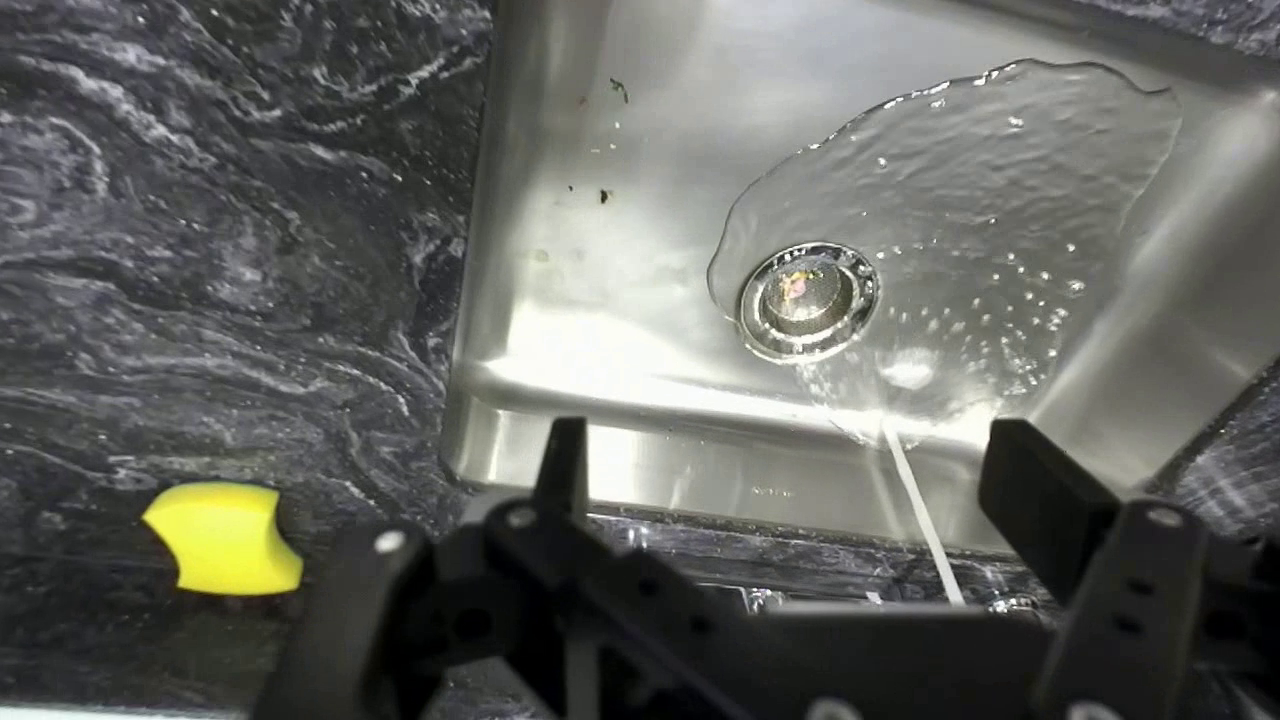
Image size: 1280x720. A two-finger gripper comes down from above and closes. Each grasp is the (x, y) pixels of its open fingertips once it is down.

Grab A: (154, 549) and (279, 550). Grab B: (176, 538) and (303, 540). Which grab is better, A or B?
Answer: B

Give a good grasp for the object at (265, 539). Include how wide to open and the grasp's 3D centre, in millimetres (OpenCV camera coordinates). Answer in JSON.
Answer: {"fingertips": [[150, 496], [285, 486]], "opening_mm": 89, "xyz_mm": [-283, 86, 486]}

